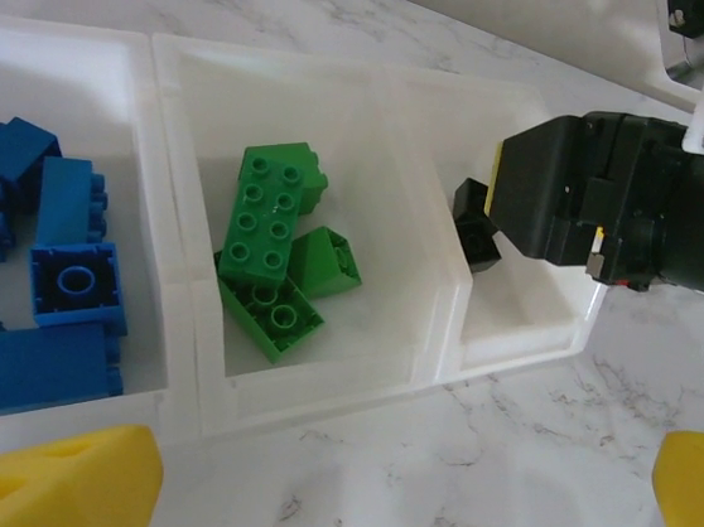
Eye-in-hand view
### Hey, can you tell me if the green brick at 256,251 is narrower than 0.53 inches? Answer in JSON.
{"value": false}

### With respect to the green lego at 323,270, what is the relative position of the green brick at 256,251 along the camera's left/right, up/down and forward/back axes? Give it in inches. Positive means right and down and forward. Answer in JSON.
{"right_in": -1.1, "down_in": -0.3, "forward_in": -1.2}

